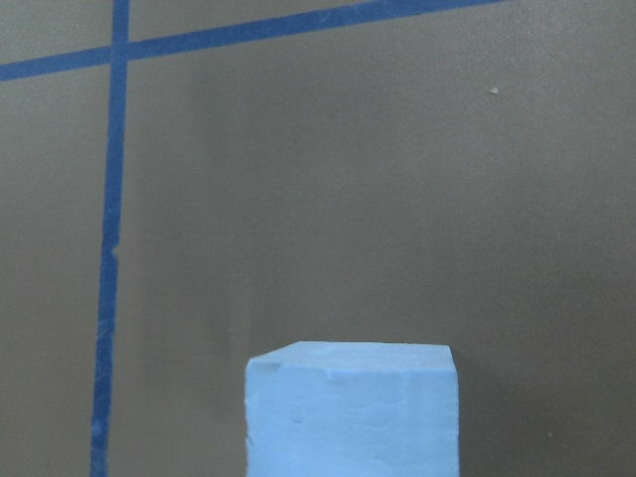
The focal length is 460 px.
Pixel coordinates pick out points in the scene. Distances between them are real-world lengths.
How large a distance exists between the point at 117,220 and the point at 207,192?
5.0 centimetres

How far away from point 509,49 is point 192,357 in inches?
7.64

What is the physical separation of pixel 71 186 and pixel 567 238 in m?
0.24

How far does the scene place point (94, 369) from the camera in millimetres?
222

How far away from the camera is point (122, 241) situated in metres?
0.23

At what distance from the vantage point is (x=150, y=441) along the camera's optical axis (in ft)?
0.69

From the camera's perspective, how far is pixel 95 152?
238 millimetres

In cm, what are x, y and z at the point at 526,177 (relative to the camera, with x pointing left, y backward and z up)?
(-8.4, -18.6, 2.4)

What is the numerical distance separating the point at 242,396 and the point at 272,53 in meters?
0.16

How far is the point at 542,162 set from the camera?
185mm

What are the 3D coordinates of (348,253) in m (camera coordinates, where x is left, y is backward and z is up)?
(-0.013, -0.199, -0.007)

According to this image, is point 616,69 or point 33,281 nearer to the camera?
point 616,69

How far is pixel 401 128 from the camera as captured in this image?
200 mm

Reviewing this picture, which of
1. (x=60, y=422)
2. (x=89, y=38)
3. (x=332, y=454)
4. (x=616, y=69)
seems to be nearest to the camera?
(x=332, y=454)

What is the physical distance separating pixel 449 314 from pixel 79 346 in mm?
177

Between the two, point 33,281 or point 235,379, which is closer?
point 235,379

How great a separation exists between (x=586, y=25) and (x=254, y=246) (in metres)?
0.17

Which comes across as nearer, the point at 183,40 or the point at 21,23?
the point at 183,40

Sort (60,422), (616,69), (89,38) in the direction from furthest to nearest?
(89,38) → (60,422) → (616,69)

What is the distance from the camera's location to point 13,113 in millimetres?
254

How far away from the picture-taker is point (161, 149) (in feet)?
0.75

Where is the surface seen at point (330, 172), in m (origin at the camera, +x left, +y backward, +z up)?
(-0.005, -0.206, 0.029)

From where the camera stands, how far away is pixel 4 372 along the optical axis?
0.23 metres
